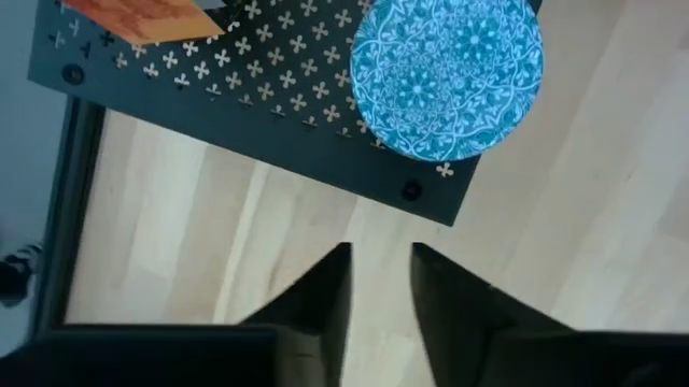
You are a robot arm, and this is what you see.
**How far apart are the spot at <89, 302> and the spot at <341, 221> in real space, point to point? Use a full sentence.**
Going straight from the spot at <89, 302> to the spot at <341, 221> covers 267 mm.

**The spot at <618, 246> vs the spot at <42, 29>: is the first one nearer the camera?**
No.

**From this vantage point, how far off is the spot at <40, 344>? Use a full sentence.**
The spot at <40, 344> lies at roughly 36 mm from the camera.

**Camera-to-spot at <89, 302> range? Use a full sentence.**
The camera sees the spot at <89, 302> at a depth of 342 mm.

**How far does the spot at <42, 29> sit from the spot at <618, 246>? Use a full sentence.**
As the crow flies, the spot at <618, 246> to the spot at <42, 29> is 405 mm.

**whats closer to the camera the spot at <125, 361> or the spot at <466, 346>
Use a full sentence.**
Comparing the spot at <125, 361> and the spot at <466, 346>, the smaller distance from the camera belongs to the spot at <125, 361>.

